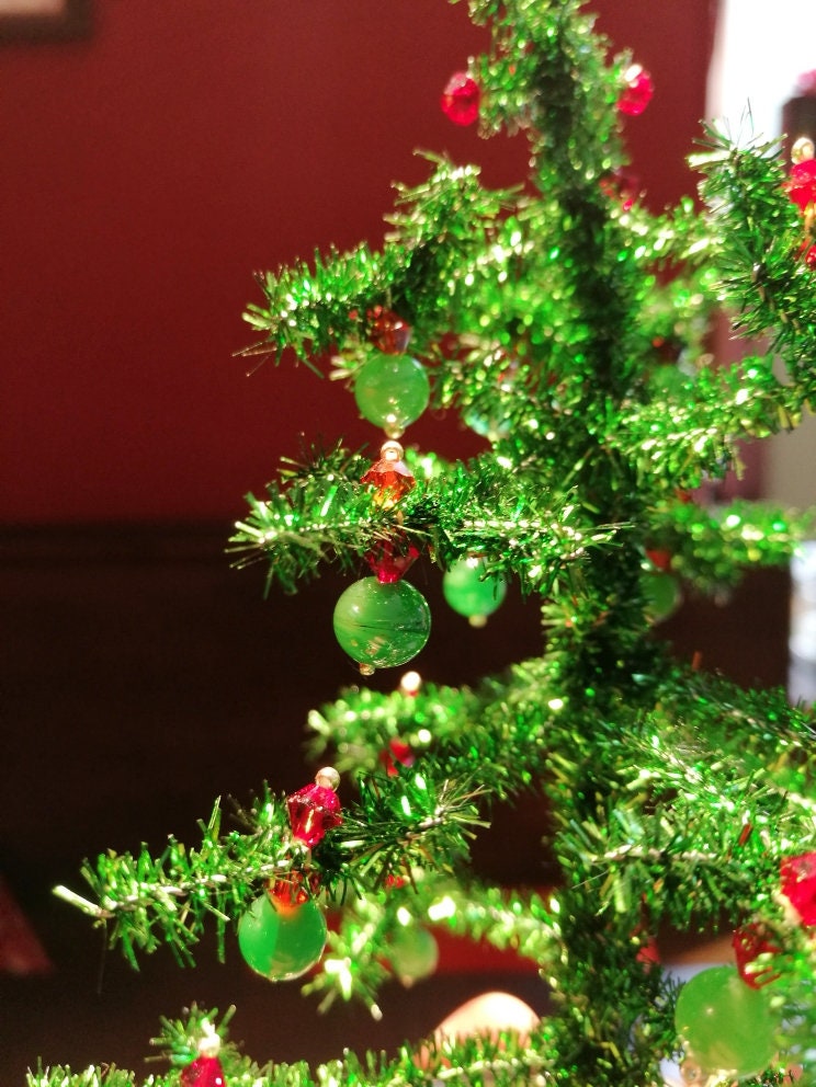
* **the green glass bead ornament at <726, 1022> grasp width (centimetres):** 1
* **the faceted red bead at <313, 813> observed depth (centimetres):** 12
* **the green tinsel branch at <269, 855> camera distance (centimetres):** 12
* **the green glass bead ornament at <726, 1022> z distance from camera (centimetres):** 12
